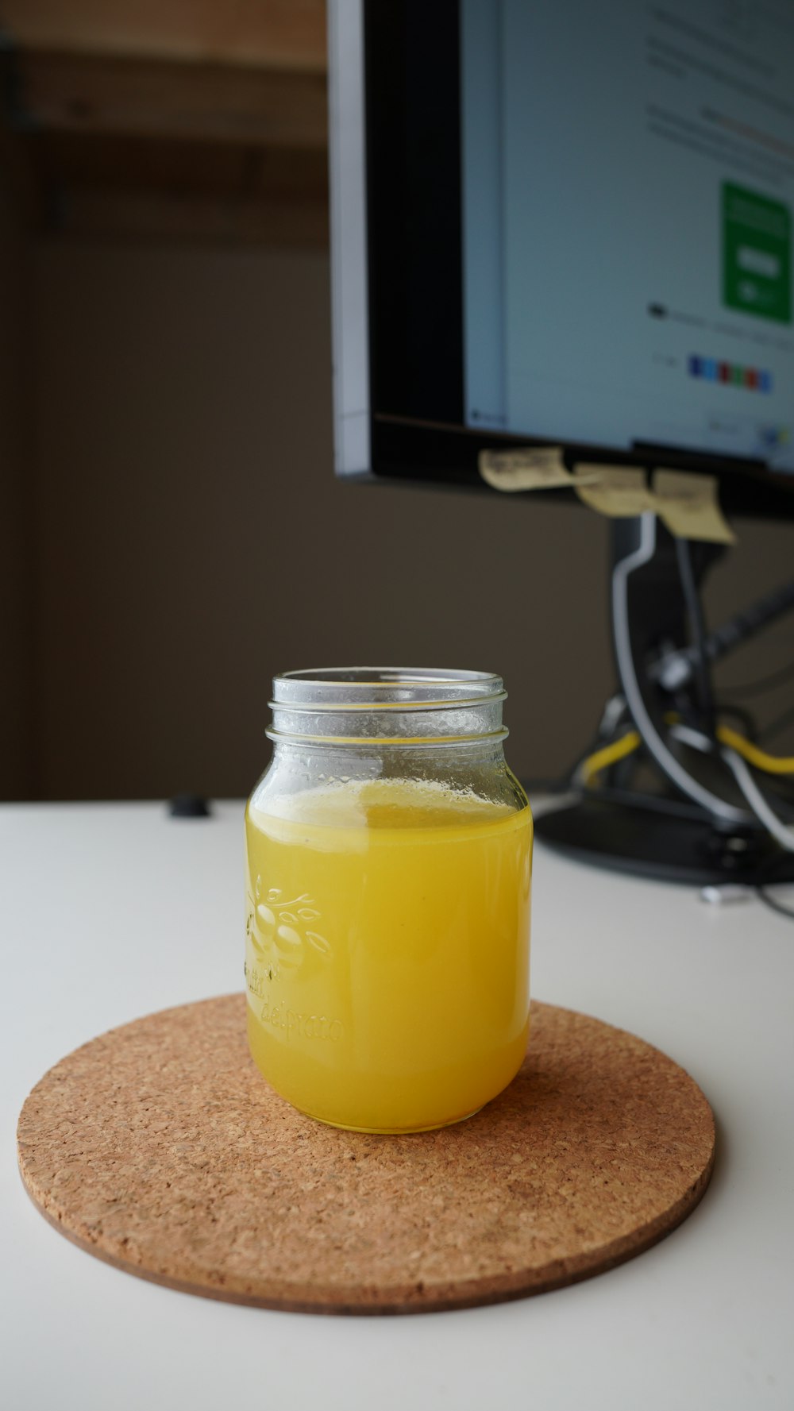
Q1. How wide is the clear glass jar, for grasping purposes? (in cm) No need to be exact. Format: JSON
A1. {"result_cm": 8}

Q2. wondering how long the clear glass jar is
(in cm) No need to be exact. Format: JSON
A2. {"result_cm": 14}

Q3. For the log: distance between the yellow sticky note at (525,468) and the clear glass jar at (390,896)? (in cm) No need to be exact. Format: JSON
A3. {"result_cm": 29}

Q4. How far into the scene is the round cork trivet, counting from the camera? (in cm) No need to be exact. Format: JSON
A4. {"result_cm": 40}

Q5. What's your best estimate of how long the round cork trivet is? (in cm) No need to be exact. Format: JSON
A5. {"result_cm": 19}

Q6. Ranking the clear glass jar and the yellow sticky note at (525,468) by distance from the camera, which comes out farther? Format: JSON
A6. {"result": "yellow sticky note"}

